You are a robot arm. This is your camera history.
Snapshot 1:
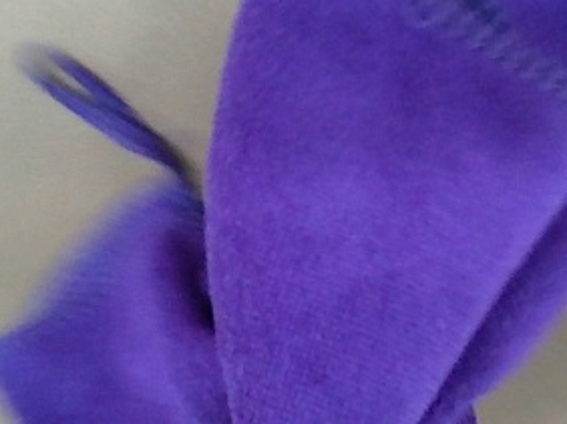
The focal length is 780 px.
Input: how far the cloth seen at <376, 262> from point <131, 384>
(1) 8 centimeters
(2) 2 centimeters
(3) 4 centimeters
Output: 1
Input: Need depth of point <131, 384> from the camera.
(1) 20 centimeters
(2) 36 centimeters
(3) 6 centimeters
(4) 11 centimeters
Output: 1
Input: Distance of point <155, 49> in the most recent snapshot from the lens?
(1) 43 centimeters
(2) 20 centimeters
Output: 2
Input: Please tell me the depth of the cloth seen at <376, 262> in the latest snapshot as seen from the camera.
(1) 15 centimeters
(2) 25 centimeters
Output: 1
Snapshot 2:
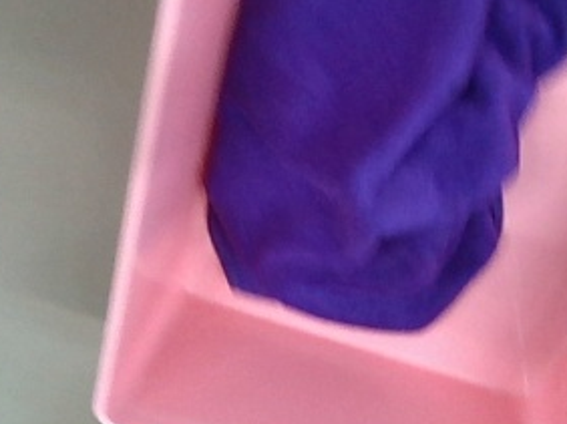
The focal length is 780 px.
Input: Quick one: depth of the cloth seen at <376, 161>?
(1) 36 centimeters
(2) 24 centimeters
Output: 1
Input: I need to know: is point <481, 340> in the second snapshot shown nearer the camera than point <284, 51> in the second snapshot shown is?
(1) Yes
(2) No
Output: 2
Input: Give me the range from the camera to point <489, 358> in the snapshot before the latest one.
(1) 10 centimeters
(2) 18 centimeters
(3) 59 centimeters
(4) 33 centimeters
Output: 2
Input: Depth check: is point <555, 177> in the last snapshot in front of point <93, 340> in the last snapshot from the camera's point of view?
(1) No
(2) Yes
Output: 2
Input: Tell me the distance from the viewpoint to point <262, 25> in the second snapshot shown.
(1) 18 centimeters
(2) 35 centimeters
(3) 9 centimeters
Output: 2
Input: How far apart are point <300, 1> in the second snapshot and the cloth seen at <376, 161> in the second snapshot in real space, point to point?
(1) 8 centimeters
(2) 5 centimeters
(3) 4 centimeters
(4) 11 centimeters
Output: 1
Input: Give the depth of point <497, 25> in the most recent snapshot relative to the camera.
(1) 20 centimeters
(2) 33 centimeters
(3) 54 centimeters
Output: 2
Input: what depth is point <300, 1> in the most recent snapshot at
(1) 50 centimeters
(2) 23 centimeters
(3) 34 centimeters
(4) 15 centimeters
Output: 3
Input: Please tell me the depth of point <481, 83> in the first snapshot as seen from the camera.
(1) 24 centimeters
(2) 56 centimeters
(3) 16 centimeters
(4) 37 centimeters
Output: 3
